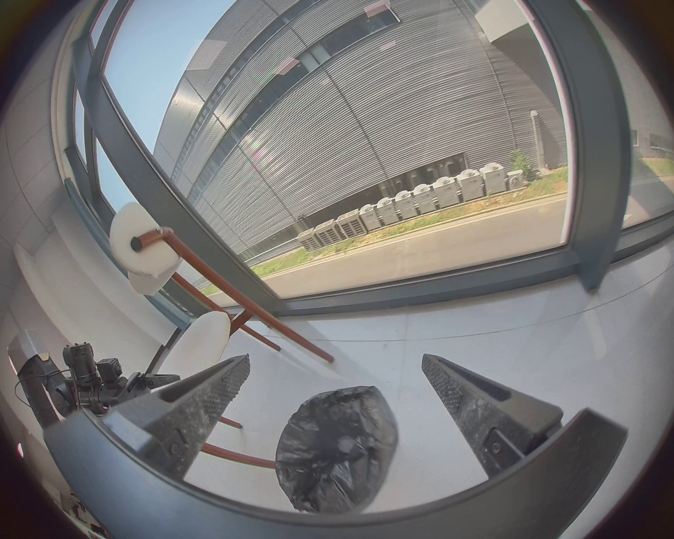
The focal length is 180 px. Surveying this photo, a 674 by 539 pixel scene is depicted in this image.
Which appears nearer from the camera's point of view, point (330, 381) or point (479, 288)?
point (479, 288)

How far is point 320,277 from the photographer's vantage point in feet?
2.825

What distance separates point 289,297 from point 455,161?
40.12 inches

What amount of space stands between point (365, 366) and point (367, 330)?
15.0 cm

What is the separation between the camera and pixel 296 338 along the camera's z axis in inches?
22.38

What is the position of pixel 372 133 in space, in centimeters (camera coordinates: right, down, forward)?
(9.5, -34.5, 39.3)

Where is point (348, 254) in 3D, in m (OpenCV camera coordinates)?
(0.048, -0.062, 0.709)

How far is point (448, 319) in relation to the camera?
546 mm

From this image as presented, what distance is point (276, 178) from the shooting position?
0.559 m

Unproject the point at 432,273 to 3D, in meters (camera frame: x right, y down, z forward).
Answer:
(0.364, 0.011, 0.639)

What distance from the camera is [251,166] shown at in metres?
0.544

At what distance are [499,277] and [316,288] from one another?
78.5 centimetres

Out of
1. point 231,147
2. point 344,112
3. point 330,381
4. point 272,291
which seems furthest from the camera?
point 272,291

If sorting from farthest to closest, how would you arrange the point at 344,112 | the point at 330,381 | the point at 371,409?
the point at 330,381 > the point at 344,112 > the point at 371,409

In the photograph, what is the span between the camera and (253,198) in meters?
0.644

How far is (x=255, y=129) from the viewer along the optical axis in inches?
17.31

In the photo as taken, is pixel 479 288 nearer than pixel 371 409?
No

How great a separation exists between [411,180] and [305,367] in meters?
0.791

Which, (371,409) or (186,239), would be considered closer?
(371,409)

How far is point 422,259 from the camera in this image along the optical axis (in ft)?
2.011

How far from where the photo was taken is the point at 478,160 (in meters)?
0.345

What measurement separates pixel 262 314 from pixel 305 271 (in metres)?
0.399

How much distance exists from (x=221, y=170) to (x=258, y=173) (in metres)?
0.179
